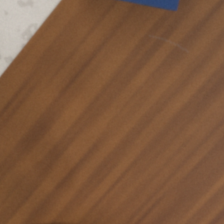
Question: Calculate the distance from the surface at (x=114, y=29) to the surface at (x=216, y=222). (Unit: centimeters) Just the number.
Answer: 8.9

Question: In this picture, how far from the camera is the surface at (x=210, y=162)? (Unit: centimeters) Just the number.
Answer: 18.8

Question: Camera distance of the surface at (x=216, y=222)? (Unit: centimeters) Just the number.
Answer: 19.3

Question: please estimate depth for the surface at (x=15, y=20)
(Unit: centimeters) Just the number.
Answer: 17.9

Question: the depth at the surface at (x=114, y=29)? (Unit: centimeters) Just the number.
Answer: 17.8

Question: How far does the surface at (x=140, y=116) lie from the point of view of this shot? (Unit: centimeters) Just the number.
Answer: 18.5

